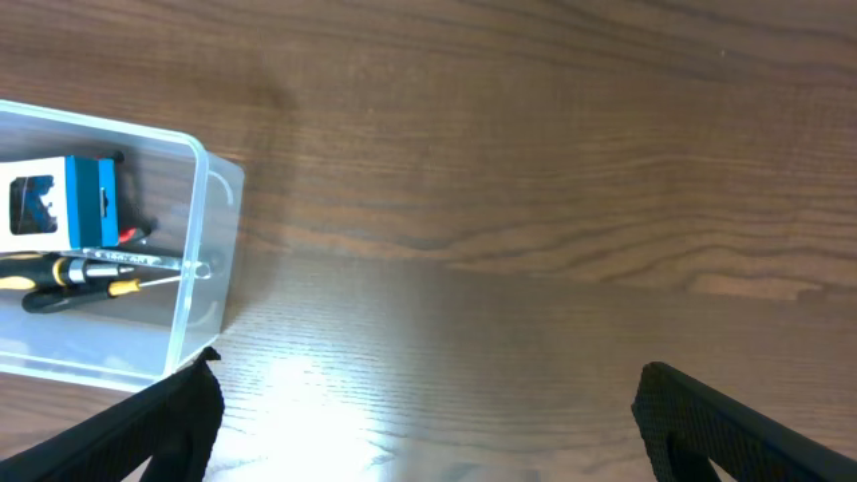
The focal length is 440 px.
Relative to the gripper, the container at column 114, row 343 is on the left.
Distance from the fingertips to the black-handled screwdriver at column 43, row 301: 43.7 centimetres.
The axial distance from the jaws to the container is 25.0 centimetres.
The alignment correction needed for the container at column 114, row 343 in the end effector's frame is 29.0 centimetres left and 18.3 centimetres down.
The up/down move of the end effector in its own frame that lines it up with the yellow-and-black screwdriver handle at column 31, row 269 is 10.3 centimetres down.
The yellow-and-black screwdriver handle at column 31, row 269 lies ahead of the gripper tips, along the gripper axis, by 24.6 centimetres.
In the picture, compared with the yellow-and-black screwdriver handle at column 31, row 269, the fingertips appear lower.
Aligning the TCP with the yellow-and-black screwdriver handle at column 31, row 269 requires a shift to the left.
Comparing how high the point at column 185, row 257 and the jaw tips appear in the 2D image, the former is higher.
